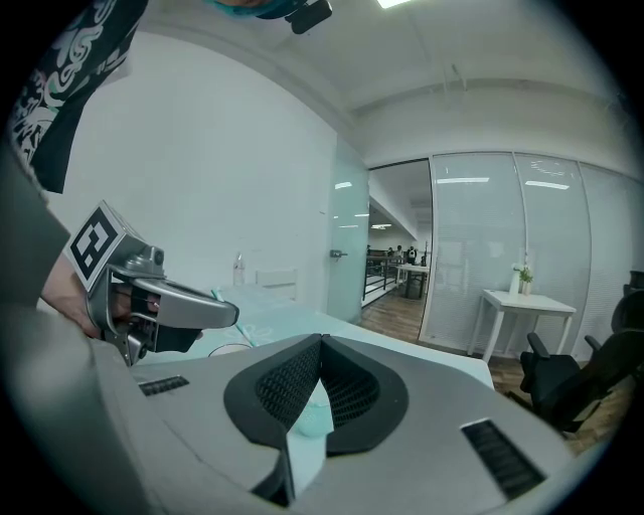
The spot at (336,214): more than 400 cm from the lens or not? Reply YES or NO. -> NO
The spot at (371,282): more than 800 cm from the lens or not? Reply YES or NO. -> NO
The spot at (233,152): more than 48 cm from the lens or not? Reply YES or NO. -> YES
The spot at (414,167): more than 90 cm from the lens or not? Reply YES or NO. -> YES
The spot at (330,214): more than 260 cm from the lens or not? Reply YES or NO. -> NO
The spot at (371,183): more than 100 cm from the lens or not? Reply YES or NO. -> YES
